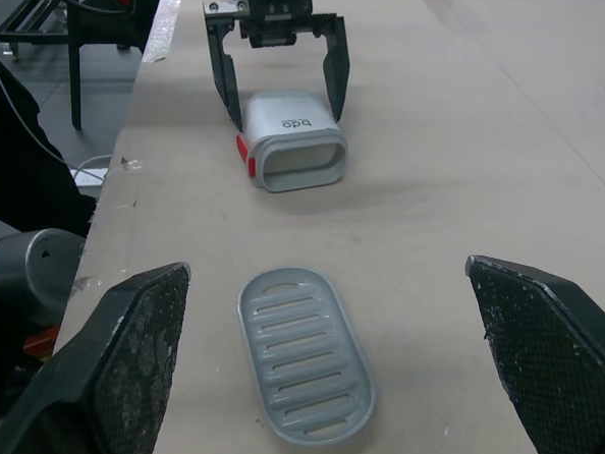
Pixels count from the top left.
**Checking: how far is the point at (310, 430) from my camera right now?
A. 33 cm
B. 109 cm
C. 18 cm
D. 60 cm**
C

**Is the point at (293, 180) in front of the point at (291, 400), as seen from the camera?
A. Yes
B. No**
B

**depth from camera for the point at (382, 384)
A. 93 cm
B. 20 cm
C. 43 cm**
B

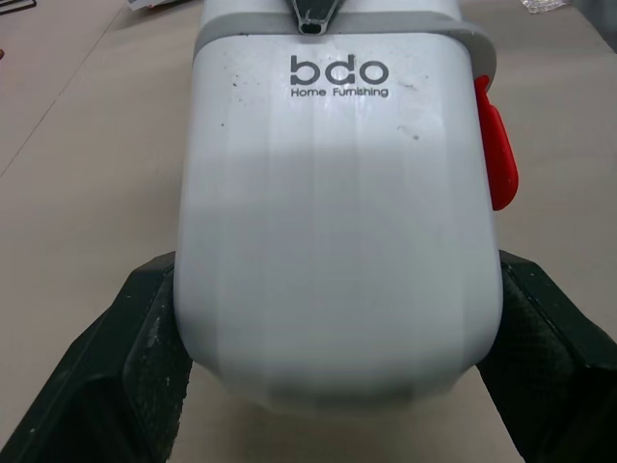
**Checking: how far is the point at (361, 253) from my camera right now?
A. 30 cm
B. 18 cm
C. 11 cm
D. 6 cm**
D

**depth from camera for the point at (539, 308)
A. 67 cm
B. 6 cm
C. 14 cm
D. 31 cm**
B

